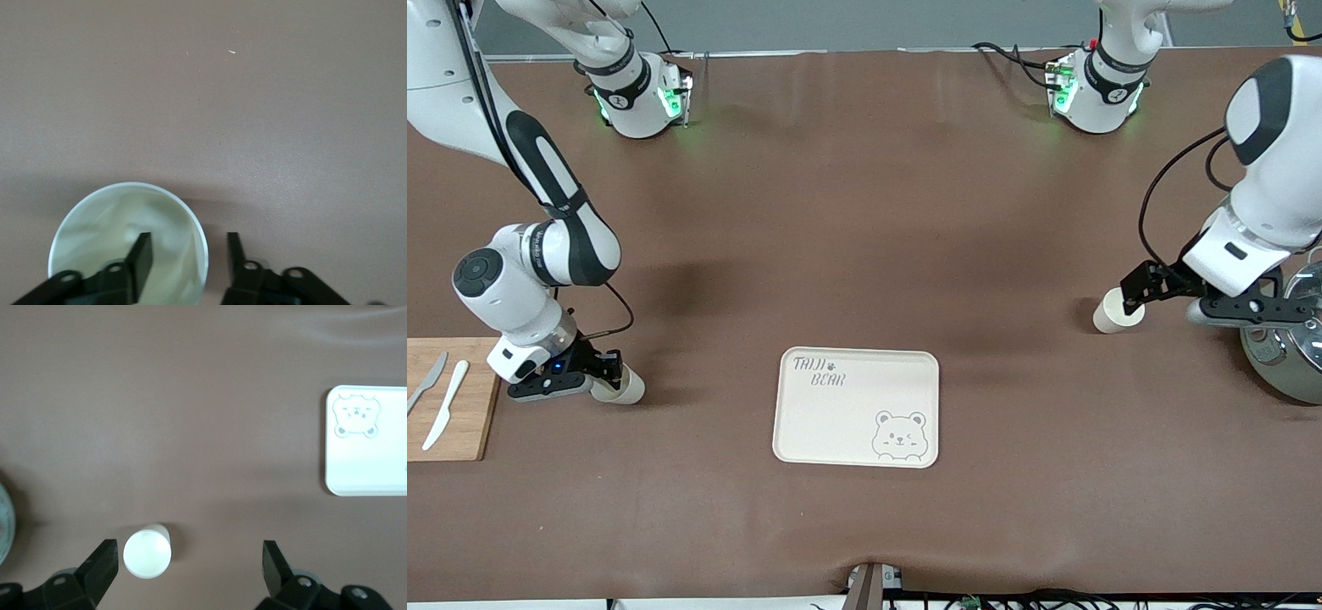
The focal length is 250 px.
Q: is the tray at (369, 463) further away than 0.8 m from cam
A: No
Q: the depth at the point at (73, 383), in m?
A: Around 0.468 m.
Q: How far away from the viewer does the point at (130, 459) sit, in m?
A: The camera is 0.476 m from the point at (130, 459).
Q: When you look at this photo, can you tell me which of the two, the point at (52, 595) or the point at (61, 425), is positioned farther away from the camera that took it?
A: The more distant is the point at (61, 425).
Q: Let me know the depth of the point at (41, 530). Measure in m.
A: 0.467 m, roughly.
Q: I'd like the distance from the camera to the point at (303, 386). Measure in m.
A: That's 0.496 m.
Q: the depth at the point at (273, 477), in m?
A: Looks like 0.494 m.
